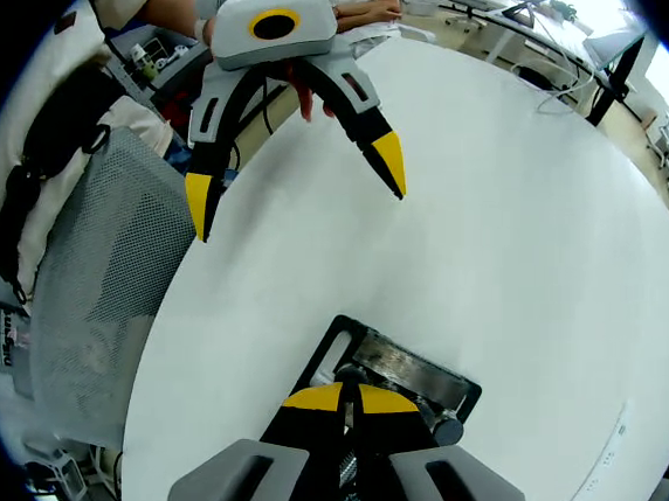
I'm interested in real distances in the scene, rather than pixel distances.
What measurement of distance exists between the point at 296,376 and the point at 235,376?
6.1 centimetres

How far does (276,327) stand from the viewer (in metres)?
0.203

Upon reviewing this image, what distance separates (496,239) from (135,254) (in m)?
0.391

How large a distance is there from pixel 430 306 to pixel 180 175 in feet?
0.942

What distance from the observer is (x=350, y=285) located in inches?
8.06

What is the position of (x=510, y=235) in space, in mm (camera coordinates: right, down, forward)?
(168, -17, 194)

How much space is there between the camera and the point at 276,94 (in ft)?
4.651

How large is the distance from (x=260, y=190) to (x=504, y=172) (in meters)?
0.272

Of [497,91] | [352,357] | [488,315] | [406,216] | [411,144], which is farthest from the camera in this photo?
[497,91]

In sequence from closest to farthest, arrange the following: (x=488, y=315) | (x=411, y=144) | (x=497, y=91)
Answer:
(x=488, y=315), (x=411, y=144), (x=497, y=91)

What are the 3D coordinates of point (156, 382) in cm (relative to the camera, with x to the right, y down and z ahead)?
(-21.3, 15.0, 20.3)

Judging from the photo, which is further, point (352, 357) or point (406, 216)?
point (406, 216)

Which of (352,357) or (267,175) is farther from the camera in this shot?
(267,175)

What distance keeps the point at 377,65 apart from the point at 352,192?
266mm

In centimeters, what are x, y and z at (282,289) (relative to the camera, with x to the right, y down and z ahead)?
(-4.6, 3.4, 21.4)

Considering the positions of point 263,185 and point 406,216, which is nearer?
point 406,216

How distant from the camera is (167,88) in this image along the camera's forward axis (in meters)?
0.757

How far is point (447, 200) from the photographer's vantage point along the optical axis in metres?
0.217

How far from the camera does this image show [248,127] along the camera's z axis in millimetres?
1361

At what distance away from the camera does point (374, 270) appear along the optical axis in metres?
0.206

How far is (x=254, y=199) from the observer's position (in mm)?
253

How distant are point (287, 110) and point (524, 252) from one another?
155.3 cm

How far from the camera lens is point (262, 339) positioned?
201mm
